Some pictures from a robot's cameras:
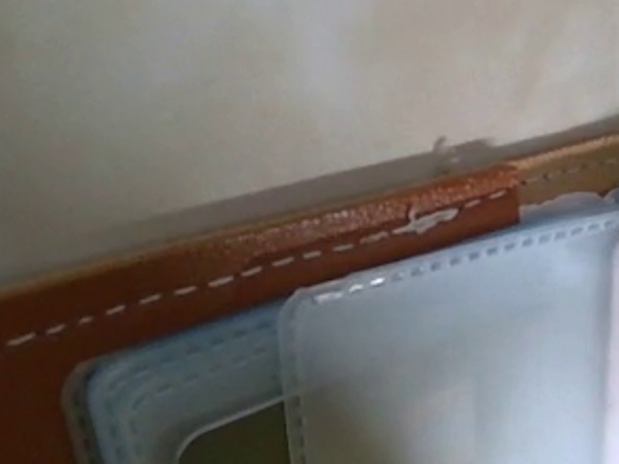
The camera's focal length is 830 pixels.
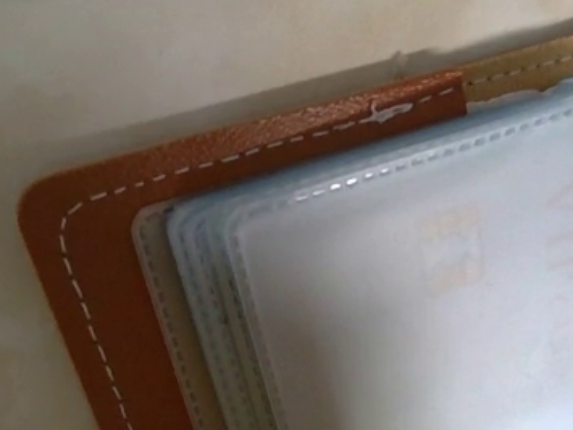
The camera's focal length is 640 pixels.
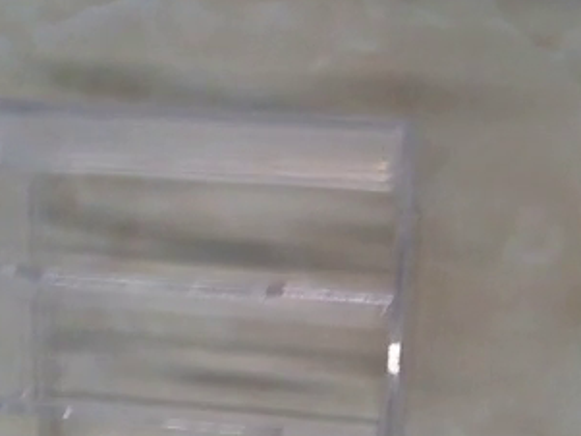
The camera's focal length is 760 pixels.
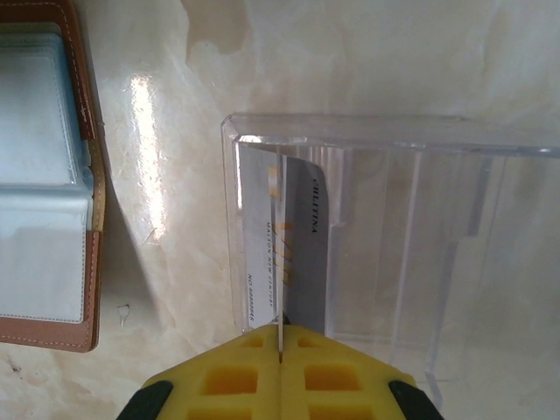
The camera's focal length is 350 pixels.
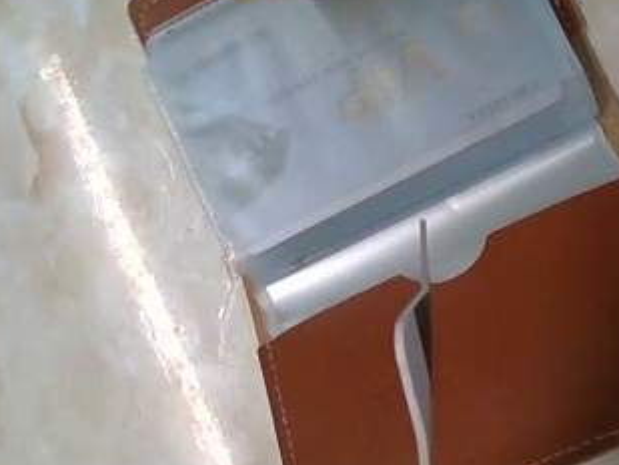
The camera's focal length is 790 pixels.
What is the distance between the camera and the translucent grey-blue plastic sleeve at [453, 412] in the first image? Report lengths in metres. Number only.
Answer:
0.082
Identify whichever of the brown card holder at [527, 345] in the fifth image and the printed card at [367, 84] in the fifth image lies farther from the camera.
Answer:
printed card
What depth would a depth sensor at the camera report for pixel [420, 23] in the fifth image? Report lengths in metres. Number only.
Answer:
0.195
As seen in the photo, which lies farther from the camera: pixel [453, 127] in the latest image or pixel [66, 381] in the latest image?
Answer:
pixel [66, 381] in the latest image
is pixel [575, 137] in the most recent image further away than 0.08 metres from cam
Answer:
Yes.
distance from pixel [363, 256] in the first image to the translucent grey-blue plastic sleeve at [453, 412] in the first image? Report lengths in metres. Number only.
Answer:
0.020
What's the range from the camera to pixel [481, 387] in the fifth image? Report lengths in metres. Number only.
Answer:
0.161
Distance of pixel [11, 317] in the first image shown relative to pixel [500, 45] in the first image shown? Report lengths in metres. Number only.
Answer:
0.051
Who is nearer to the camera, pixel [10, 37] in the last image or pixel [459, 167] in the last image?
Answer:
pixel [459, 167] in the last image
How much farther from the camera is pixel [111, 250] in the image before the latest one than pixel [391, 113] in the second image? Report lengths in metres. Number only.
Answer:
0.097
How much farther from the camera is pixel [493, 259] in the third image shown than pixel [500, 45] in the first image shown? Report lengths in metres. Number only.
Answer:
0.117
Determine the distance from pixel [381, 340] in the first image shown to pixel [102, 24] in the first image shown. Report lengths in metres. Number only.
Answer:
0.035
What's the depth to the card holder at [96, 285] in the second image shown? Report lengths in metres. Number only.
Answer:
0.075
